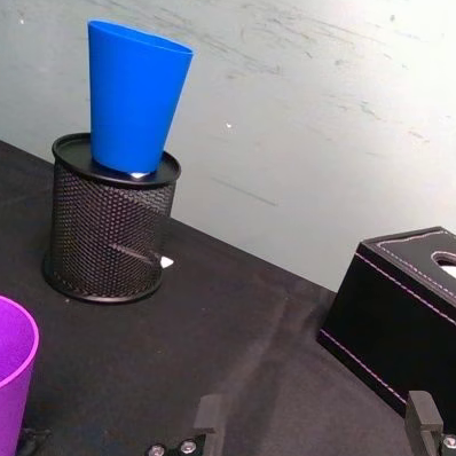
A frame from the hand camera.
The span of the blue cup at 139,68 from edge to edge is 51 millimetres.
